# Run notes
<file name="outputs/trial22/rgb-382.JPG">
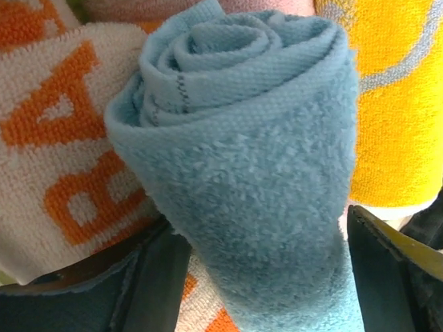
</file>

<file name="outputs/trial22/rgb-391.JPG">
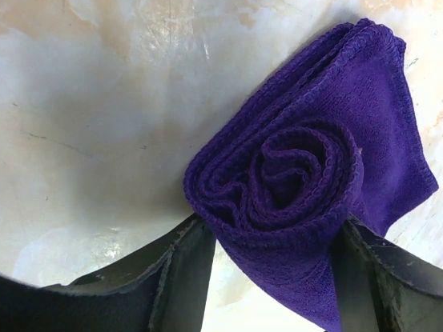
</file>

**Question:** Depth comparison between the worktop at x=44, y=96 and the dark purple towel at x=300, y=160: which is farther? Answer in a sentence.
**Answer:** The dark purple towel is deeper.

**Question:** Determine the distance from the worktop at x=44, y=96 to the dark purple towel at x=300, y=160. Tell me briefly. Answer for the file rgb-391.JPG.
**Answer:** Best guess: 8.3 cm.

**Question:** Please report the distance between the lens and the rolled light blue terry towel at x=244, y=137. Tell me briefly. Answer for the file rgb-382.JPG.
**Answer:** Close to 8.1 cm.

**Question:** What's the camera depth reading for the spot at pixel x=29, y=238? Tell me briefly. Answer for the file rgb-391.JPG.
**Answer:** Maybe 11.9 cm.

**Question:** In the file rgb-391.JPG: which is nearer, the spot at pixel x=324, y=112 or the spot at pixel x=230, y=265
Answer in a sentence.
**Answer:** That would be the spot at pixel x=324, y=112.

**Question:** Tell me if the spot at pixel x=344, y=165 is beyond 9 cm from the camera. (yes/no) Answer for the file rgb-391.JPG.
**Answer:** Yes

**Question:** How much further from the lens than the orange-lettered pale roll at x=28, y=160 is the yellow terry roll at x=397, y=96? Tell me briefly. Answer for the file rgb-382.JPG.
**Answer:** Around 5.5 cm, I think.

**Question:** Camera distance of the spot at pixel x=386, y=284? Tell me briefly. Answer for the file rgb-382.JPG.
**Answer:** About 9.4 cm from the camera.

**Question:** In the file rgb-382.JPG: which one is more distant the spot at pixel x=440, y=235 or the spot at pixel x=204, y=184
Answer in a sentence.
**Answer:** I'd go with the spot at pixel x=440, y=235.

